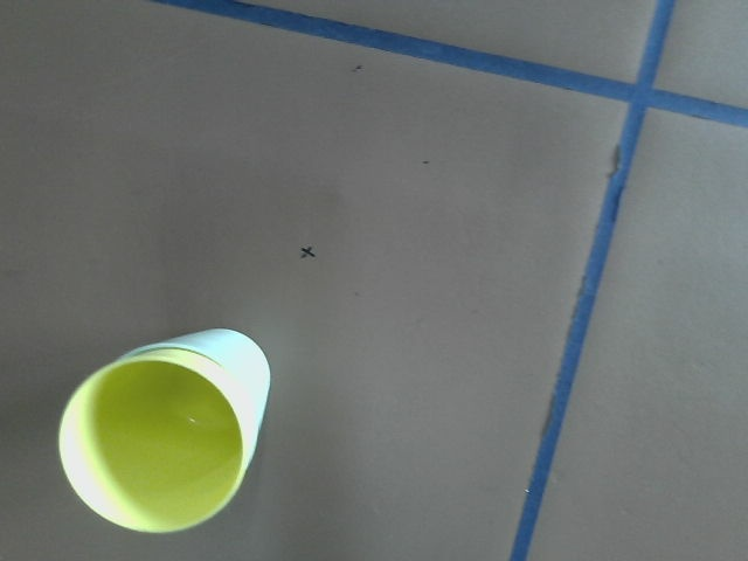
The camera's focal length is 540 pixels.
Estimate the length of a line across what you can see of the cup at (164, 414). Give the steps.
Real span ≈ 7.8 cm
Endpoints: (147, 344), (192, 525)
Apparent span = √((192 - 147)² + (525 - 344)²) = 187 px
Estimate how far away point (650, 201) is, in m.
0.310
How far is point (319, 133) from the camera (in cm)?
30.4
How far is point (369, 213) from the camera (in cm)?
30.9
